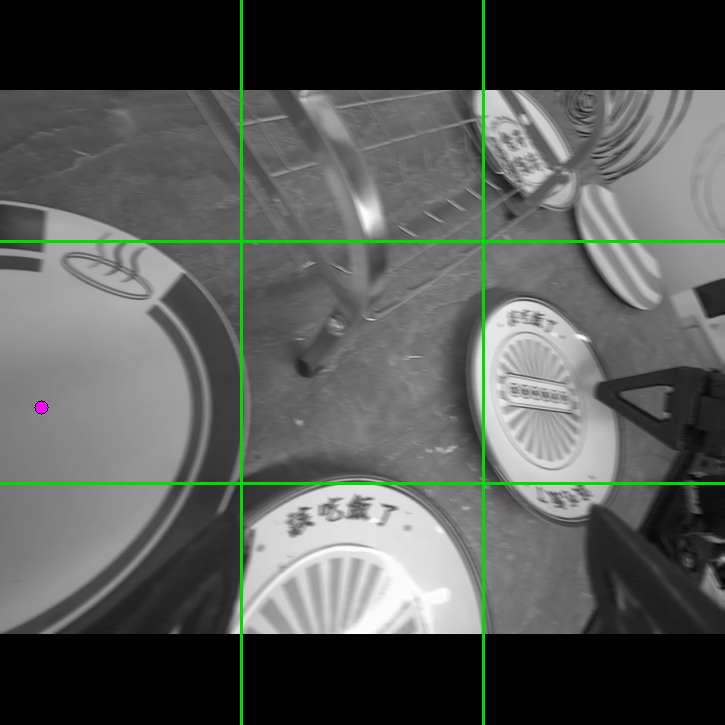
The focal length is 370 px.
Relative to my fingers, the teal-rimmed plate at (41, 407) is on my left.
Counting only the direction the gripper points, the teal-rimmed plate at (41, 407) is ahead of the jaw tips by 7.7 cm.
